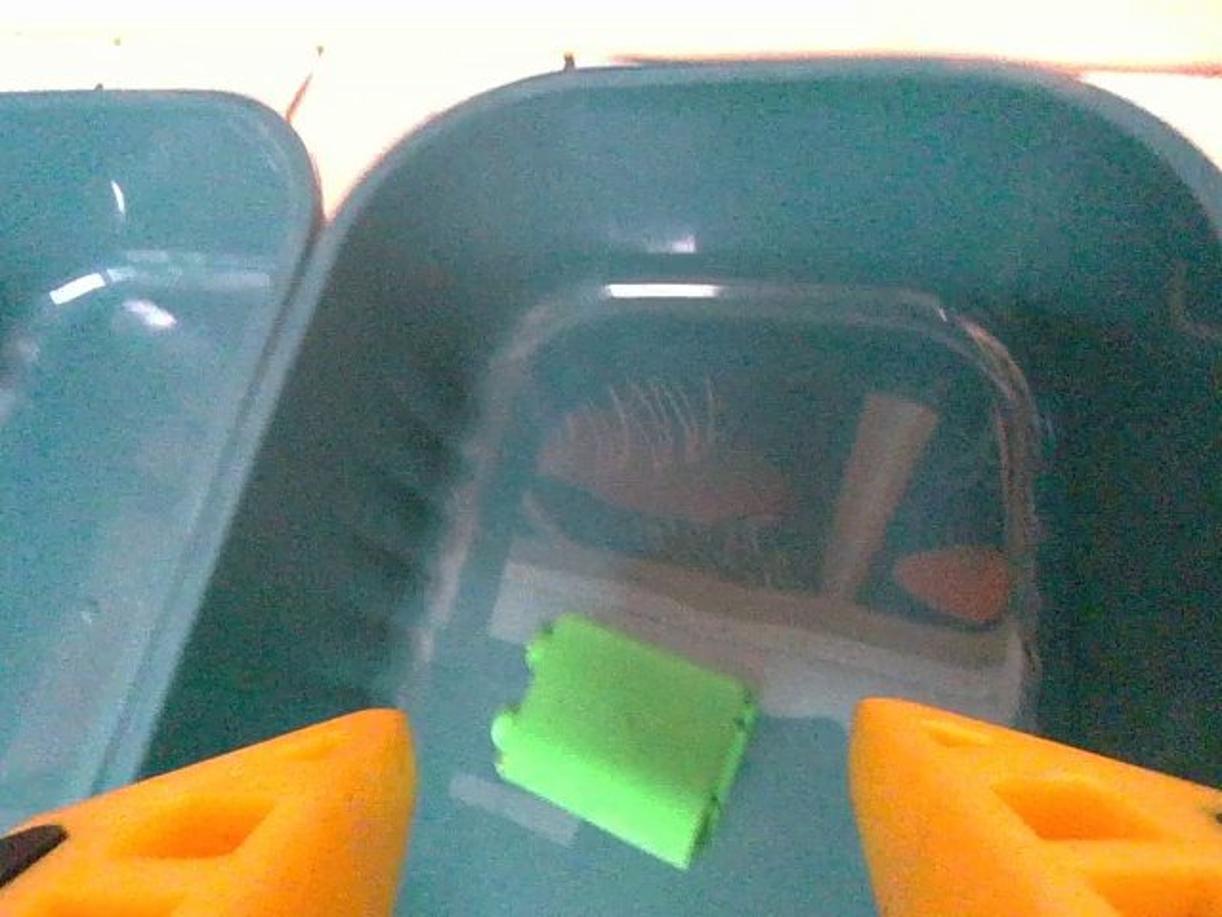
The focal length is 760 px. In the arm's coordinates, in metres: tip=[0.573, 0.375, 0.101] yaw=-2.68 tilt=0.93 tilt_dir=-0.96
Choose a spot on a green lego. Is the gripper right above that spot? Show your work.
Green lego: at (619, 734)
Going straight down, the gripper lands at: (672, 769)
Error right in the picture: about -0.009 m
Error up in the picture: about 0.006 m
Picture right, in the arm's axes = (cos(yaw), sin(yaw)) = (cos(-2.68), sin(-2.68)) = (-0.895, -0.445)
Picture up, in the arm's axes = (-sin(yaw), cos(yaw)) = (0.445, -0.895)
Move = error right * picture right + error up * picture up = -0.009 * (-0.895, -0.445) + 0.006 * (0.445, -0.895) = (0.011, -0.001) m
Target = tip + move = (0.573, 0.375) + (0.011, -0.001) = (0.584, 0.374) m
Distance to move = sqrt(0.011^2 + (-0.001)^2) = 0.011 m
Lined up (within 0.02 m)? 0.011 < 0.02, so yes
